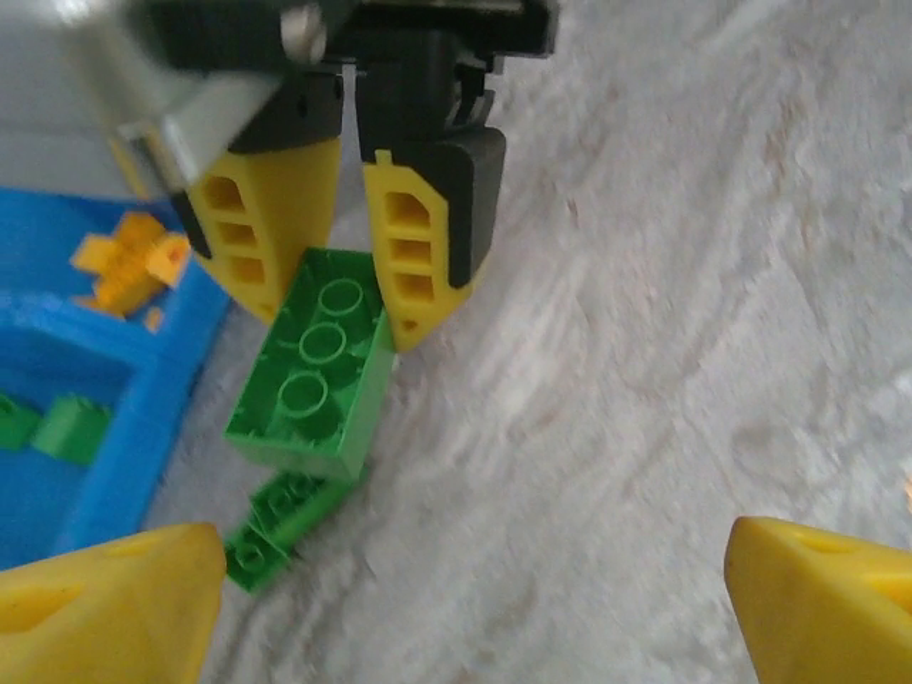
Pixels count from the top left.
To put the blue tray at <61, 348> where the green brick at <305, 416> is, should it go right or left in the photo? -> Right.
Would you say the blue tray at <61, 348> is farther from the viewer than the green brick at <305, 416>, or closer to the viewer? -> Farther.
